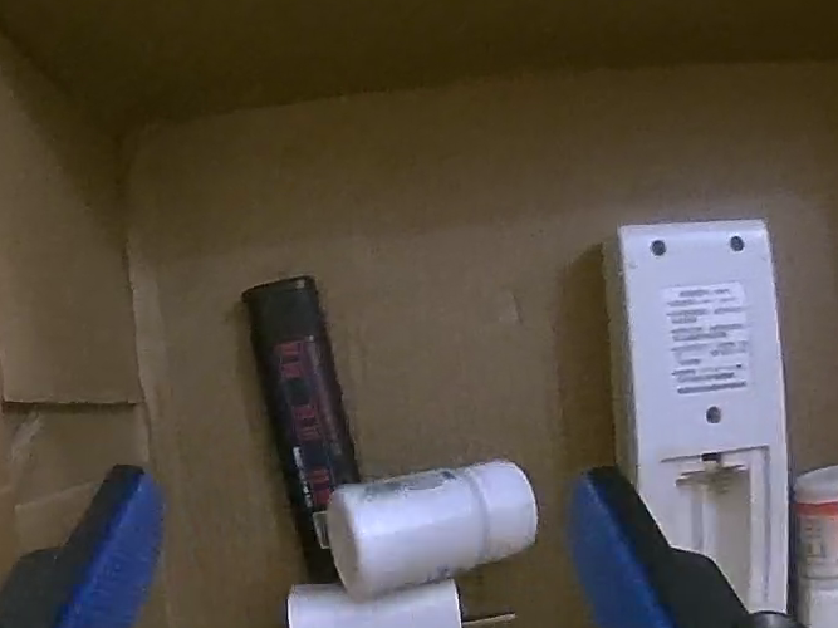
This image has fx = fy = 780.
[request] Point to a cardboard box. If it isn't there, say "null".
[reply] column 24, row 299
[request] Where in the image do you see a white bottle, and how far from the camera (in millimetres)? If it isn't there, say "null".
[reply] column 435, row 528, 174mm
